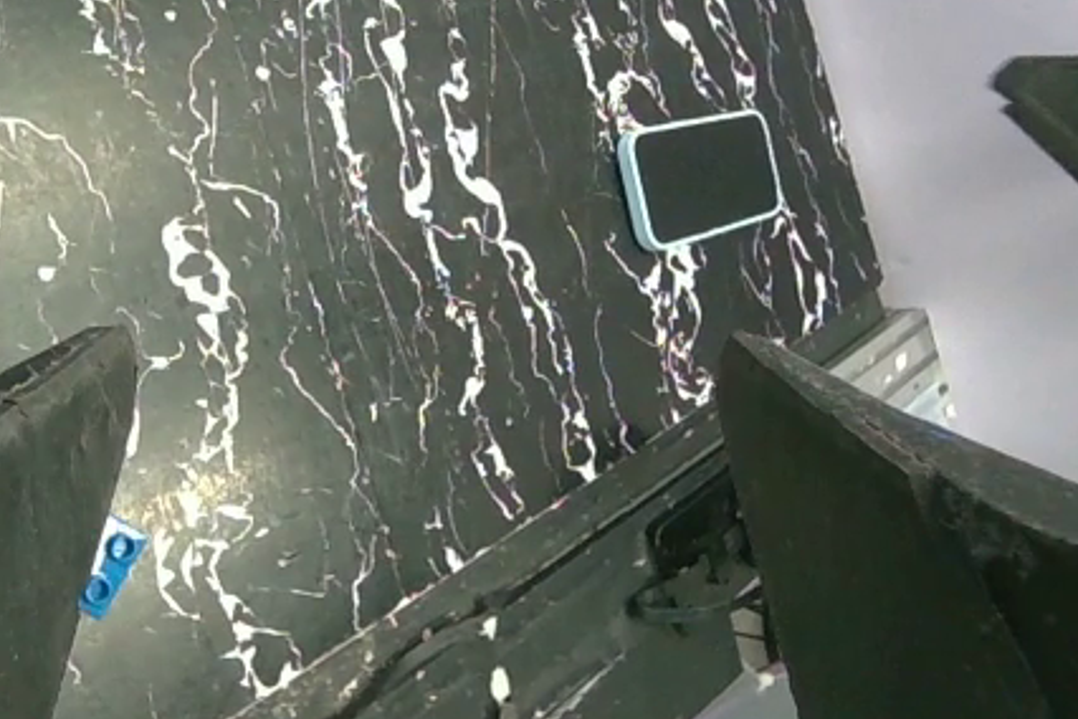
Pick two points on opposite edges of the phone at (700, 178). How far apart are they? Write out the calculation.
Real size ≈ 7.6 cm
Opposite edges: (687, 119), (713, 233)
Apparent size = √((713 − 687)² + (233 − 119)²) = 117 px
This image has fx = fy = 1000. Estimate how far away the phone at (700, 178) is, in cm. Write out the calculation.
Depth = focal length × real size / apparent size = 1000 × 7.6 / 117 = 65.0 cm
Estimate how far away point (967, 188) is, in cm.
75.5
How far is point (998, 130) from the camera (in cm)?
72.6
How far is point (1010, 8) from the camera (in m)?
0.700
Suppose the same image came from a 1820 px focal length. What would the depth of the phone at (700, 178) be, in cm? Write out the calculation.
Depth = focal length × real size / apparent size = 1820 × 7.6 / 117 = 118.2 cm
